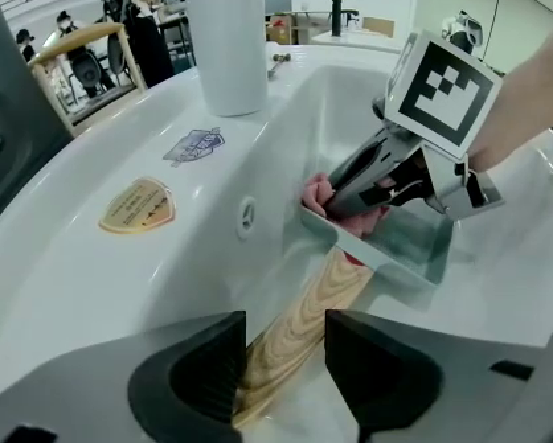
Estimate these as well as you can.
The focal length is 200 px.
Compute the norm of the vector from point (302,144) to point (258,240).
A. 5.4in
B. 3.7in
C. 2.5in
A.
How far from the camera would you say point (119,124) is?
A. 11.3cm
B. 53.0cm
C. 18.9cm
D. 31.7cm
A.
